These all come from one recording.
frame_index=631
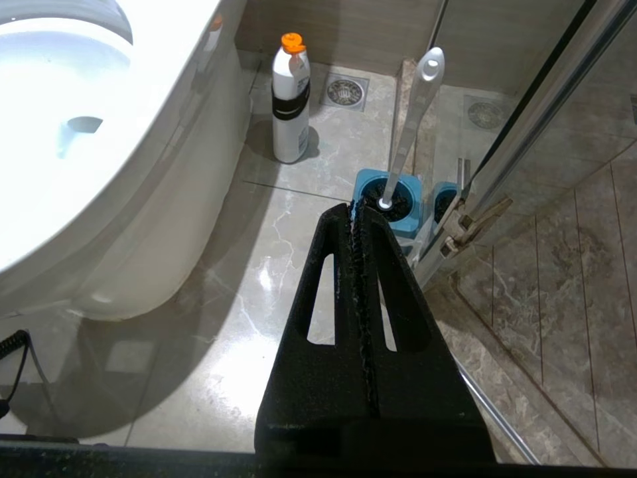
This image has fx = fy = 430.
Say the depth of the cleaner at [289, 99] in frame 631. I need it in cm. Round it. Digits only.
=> 70
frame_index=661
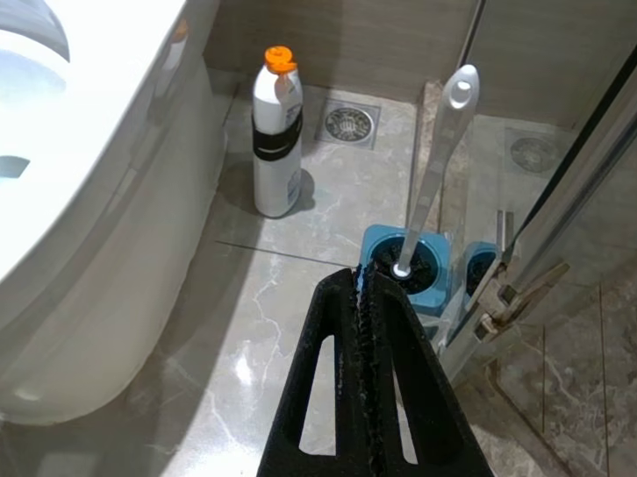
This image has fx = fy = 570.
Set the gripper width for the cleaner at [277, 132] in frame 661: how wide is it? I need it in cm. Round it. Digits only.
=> 6
